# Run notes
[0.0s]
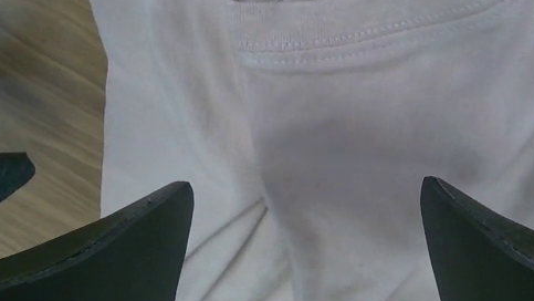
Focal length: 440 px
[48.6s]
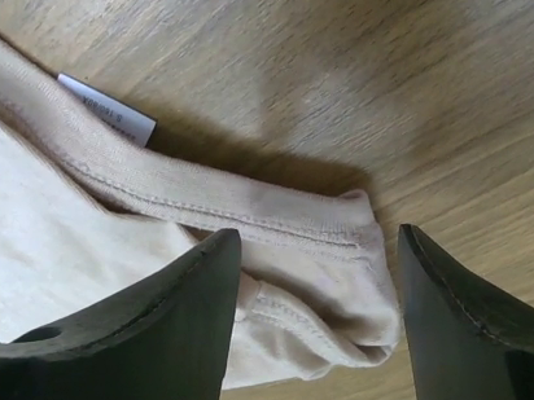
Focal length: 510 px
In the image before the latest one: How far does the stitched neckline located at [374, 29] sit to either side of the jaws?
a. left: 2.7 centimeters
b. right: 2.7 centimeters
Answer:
b. right: 2.7 centimeters
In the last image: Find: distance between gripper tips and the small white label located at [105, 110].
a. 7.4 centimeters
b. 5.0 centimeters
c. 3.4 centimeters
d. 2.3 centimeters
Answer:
a. 7.4 centimeters
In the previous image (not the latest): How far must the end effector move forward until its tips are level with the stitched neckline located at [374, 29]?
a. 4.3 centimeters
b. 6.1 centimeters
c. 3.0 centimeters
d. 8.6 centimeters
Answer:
b. 6.1 centimeters
